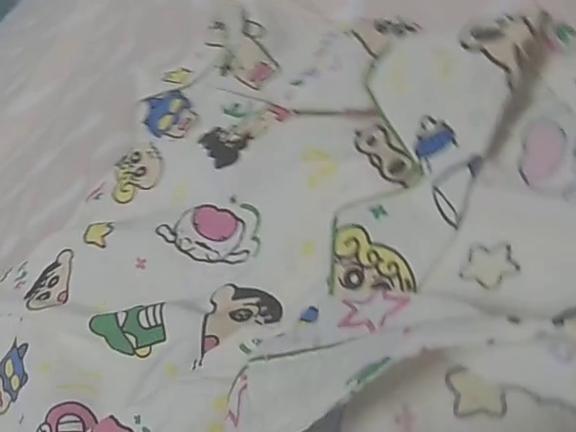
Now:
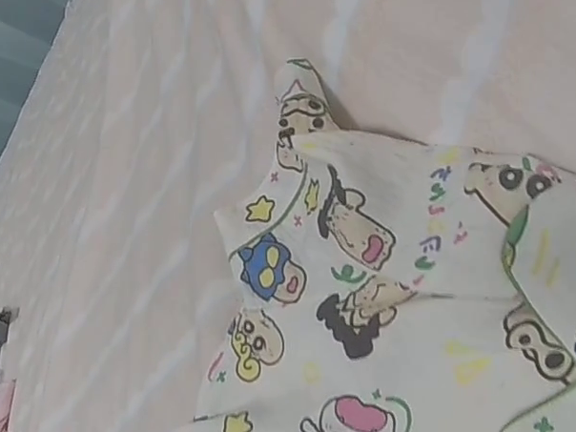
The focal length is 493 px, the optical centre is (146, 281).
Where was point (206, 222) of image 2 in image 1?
[126, 90]
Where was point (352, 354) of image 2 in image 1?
[219, 164]
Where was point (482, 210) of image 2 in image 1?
[356, 46]
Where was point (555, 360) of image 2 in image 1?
[397, 166]
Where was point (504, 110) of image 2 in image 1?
out of view
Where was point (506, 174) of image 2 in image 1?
[381, 23]
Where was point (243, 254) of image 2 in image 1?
[151, 102]
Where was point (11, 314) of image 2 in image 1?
out of view
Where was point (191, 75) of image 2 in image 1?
out of view
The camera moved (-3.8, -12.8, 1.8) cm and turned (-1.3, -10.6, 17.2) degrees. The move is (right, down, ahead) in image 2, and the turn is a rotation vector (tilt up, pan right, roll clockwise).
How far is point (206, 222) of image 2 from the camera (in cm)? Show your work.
Match in image 1: (126, 90)
Lens distortion: too large to triangulate
Depth: about 39.3 cm
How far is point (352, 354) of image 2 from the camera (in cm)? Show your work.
Match in image 1: (219, 164)
Lens distortion: too large to triangulate
Depth: about 24.8 cm
